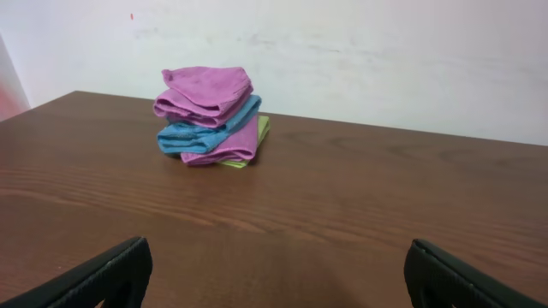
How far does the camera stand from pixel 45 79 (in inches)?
28.27

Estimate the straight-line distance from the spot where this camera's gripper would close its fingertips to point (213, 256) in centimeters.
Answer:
22.1

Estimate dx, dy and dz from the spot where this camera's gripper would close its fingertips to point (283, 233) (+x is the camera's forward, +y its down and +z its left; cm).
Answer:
(23.0, 5.9, -1.1)

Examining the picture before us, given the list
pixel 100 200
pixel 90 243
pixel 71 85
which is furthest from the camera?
pixel 71 85

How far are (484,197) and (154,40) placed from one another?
704 millimetres

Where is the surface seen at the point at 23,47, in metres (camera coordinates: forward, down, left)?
(0.686, -0.267, 0.628)

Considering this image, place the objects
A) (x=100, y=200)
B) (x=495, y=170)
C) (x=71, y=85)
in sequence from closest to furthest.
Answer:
1. (x=100, y=200)
2. (x=495, y=170)
3. (x=71, y=85)

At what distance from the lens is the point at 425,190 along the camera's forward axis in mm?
418

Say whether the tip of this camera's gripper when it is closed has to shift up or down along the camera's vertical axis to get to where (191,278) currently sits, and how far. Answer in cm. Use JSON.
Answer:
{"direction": "down", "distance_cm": 8.7}

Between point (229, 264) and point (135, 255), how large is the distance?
0.707ft

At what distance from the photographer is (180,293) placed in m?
0.255

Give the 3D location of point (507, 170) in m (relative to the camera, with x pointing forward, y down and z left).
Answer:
(0.484, 0.029, -0.408)

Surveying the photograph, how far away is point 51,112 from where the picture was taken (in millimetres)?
566

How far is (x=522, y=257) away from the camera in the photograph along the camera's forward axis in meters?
0.317

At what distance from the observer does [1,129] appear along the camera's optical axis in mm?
494

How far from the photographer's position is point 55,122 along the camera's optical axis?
530mm

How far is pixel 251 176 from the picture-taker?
0.419 m

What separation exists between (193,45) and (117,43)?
18.6 cm

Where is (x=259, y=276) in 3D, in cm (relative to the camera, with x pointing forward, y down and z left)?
(27.6, 12.2, 1.6)

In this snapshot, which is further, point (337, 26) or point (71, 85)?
point (71, 85)

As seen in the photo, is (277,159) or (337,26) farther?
(337,26)

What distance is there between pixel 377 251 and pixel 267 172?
0.193 m

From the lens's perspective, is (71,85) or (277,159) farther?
(71,85)

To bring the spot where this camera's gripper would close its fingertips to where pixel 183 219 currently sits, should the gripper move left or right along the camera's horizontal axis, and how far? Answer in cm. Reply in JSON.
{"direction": "left", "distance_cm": 11.0}

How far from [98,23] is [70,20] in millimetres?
70

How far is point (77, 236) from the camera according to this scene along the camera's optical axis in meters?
0.303

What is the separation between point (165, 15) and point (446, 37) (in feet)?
1.904
